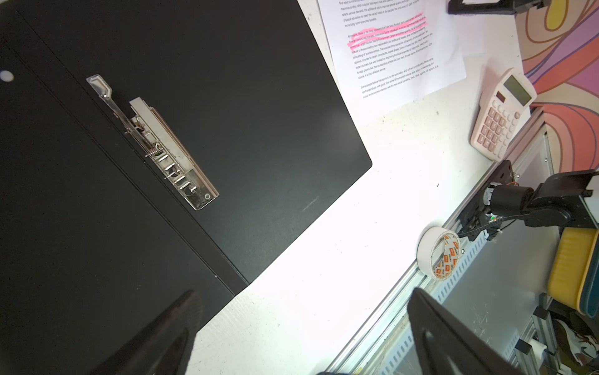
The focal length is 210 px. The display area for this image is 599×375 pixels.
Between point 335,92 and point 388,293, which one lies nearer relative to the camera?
point 335,92

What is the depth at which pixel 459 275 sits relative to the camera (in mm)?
443

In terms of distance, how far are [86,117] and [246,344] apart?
11.08 inches

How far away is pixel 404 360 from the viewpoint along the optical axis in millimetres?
391

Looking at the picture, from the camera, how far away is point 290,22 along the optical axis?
25.0cm

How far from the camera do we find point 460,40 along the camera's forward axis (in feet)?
1.26

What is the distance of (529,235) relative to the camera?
1.863 ft

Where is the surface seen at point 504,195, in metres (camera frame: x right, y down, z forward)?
(0.403, 0.020, 0.413)

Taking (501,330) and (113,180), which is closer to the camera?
(113,180)

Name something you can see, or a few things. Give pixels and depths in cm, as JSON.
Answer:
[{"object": "clip", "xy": [169, 142], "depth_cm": 18.9}]

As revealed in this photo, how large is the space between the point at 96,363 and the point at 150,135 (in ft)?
0.69

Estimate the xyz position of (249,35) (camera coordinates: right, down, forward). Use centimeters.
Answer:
(-5.7, -15.4, 23.2)

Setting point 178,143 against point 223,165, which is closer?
point 178,143

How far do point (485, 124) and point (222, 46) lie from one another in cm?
48.4

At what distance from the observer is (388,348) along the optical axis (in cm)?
37.2

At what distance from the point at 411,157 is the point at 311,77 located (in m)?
0.21

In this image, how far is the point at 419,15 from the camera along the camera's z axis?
0.34 meters

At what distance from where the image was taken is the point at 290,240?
0.27 meters
